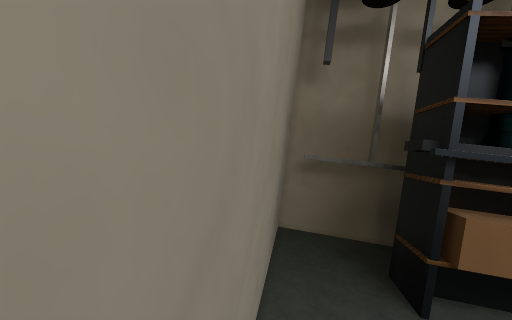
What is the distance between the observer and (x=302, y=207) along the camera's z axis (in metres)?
2.763

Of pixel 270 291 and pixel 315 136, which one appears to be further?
pixel 315 136

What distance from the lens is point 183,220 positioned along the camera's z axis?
21.9cm

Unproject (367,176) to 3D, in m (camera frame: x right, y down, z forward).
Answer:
(1.286, 0.190, 2.625)

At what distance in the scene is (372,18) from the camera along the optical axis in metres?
2.560

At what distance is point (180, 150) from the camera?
7.73 inches

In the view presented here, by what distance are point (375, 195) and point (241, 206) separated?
2575 millimetres

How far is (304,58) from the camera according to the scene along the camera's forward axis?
2.700m

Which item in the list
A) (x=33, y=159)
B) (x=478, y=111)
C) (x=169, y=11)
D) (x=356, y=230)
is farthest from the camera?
(x=356, y=230)

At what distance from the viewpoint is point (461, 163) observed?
1.623 metres

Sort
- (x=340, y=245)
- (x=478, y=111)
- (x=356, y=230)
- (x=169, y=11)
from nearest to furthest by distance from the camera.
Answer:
(x=169, y=11) → (x=478, y=111) → (x=340, y=245) → (x=356, y=230)

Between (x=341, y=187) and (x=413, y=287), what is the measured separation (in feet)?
4.135

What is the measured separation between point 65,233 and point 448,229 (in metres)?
1.899

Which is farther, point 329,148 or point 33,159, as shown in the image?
point 329,148

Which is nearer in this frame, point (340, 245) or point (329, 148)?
point (340, 245)

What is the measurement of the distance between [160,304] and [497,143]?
207.8cm

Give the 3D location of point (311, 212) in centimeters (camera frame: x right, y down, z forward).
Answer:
(67.0, 63.4, 274.7)

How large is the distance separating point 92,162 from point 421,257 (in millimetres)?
1888

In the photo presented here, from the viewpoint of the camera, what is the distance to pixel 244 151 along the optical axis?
0.443m

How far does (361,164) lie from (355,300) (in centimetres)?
133.2

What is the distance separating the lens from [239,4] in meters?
0.301

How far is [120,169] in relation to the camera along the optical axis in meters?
0.131

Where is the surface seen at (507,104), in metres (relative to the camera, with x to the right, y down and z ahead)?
(1.448, -0.320, 1.310)
